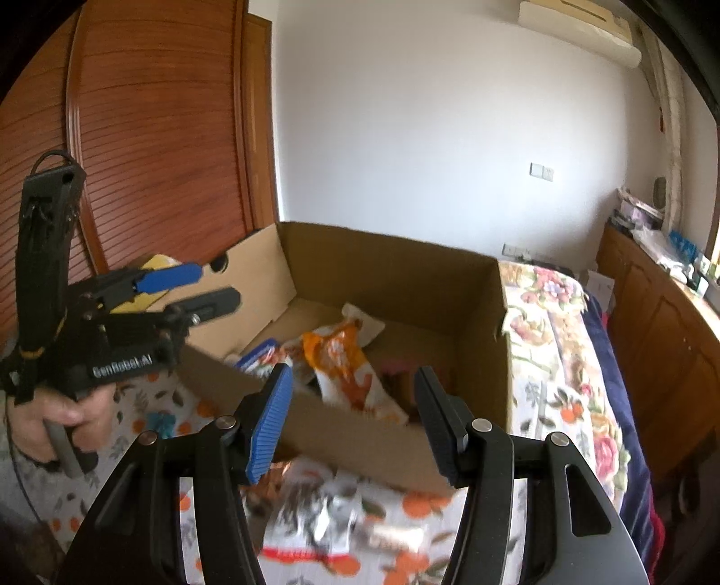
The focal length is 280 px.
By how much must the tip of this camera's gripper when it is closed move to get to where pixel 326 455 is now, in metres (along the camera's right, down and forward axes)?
(-0.022, 0.090, 0.068)

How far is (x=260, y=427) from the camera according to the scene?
0.074m

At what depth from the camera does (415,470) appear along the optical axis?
15.9 cm

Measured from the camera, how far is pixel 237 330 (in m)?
0.322

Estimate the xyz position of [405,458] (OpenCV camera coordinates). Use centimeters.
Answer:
(3.3, 10.0, 15.0)

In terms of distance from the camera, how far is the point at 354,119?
160.8 cm

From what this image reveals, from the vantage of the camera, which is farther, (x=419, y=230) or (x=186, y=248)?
(x=419, y=230)

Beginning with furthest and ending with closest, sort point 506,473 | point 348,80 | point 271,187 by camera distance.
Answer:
point 271,187 > point 348,80 > point 506,473

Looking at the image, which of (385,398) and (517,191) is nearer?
(385,398)

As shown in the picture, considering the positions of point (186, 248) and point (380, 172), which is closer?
point (186, 248)

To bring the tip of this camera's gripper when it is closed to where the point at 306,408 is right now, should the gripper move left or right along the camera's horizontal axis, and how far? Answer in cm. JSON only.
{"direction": "left", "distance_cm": 2.8}

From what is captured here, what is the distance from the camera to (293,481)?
0.200 meters

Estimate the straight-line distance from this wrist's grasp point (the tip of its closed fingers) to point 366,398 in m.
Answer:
0.115

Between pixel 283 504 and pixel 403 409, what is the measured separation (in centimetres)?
13.8

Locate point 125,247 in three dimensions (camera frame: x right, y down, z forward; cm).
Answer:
(-66.8, -14.7, 60.4)

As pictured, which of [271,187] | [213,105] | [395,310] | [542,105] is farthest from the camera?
[271,187]

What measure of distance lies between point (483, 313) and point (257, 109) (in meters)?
2.031

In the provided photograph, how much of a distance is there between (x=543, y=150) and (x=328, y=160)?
4.921 feet

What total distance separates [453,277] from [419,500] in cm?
24.4

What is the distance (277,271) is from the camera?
1.260 ft

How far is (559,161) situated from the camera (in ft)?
4.062

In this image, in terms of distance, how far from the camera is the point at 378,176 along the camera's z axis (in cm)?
178.0

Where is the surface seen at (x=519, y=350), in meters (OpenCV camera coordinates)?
(0.472, 0.150, 0.674)

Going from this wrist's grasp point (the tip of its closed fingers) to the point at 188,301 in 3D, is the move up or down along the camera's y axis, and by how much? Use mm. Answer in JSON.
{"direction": "up", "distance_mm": 34}

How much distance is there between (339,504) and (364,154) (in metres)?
1.928

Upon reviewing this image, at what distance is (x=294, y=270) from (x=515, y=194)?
1697 mm

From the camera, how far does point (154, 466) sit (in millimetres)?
49
